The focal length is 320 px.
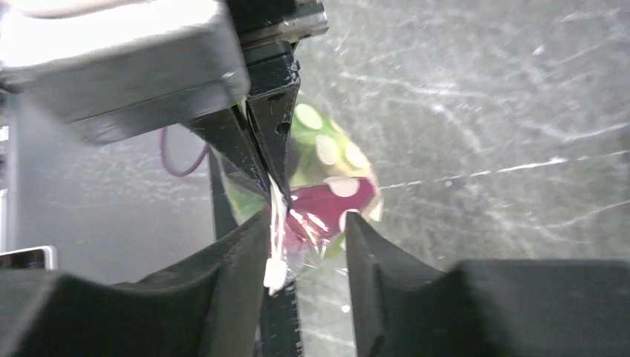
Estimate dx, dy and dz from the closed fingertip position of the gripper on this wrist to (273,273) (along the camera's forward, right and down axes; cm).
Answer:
(3.5, -2.1, 3.6)

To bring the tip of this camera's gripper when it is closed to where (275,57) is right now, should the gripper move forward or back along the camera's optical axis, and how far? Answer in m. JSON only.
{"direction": "back", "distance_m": 0.031}

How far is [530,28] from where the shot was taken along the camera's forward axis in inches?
20.29

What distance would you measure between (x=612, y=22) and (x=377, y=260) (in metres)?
0.664

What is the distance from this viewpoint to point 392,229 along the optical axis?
1.617 feet

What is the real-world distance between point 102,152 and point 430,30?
0.602 meters

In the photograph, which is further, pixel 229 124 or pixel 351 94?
pixel 351 94

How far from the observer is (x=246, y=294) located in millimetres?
96

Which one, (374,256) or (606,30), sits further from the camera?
(606,30)

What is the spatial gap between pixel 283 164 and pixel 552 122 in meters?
0.492

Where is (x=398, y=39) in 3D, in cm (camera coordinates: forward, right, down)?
(53.7, 13.0, -23.0)

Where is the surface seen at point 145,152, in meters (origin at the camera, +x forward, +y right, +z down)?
(0.553, -0.301, -0.043)

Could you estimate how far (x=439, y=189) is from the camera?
49.4 centimetres

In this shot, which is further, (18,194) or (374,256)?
(18,194)

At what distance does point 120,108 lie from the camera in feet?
0.228

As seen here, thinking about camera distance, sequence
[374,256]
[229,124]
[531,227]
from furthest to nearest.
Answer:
[531,227]
[229,124]
[374,256]

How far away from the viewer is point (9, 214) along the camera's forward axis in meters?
0.566

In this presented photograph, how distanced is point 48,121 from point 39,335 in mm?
739

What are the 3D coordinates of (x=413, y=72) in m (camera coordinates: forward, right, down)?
(0.525, 0.151, -0.171)

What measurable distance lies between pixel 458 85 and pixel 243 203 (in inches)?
16.19

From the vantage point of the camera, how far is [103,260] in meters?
0.533

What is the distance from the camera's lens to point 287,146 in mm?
175

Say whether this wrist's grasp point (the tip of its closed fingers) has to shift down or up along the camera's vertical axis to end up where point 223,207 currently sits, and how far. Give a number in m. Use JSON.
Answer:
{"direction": "down", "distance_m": 0.031}

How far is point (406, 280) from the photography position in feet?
0.230

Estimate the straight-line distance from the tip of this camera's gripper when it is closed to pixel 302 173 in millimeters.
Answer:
106

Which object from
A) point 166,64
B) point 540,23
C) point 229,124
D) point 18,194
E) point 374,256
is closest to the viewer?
point 166,64

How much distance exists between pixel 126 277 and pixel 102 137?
550 millimetres
